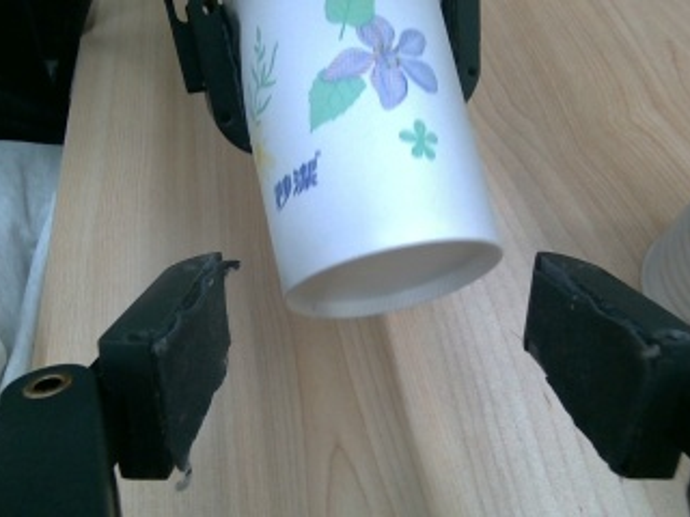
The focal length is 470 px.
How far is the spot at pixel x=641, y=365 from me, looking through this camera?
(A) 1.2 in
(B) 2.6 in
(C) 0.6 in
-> B
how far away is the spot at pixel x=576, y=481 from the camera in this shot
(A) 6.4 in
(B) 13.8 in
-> A
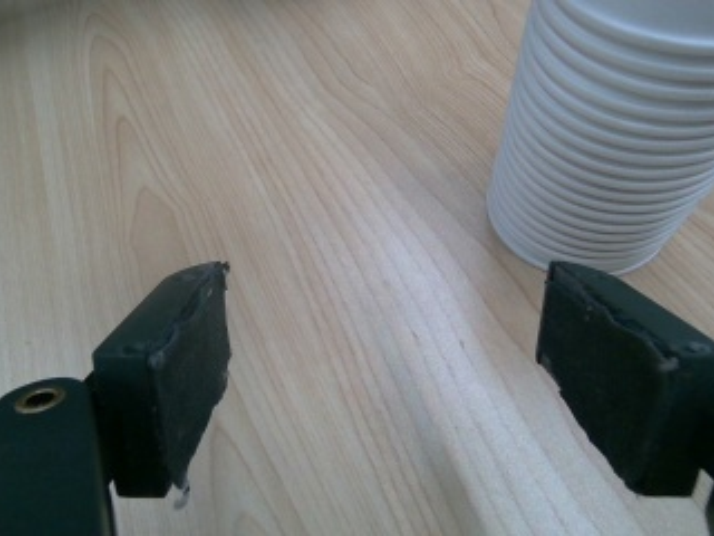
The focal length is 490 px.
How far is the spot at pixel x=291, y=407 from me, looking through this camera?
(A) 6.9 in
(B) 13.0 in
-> A
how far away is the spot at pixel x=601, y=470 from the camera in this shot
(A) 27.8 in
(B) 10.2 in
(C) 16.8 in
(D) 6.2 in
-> D
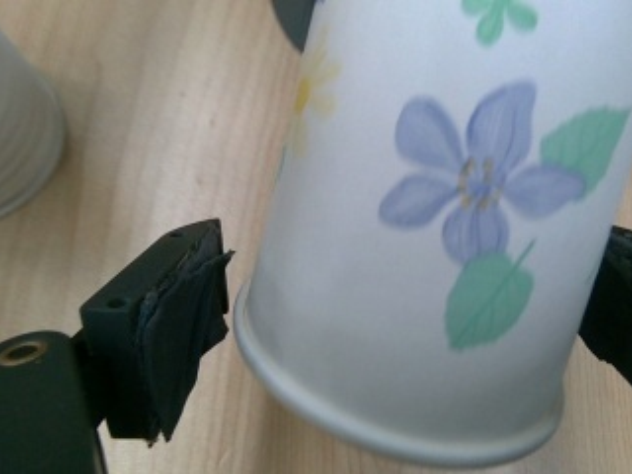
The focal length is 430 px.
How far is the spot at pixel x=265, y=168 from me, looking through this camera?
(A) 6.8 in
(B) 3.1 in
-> A
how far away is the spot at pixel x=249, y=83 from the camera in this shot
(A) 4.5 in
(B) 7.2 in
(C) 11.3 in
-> B
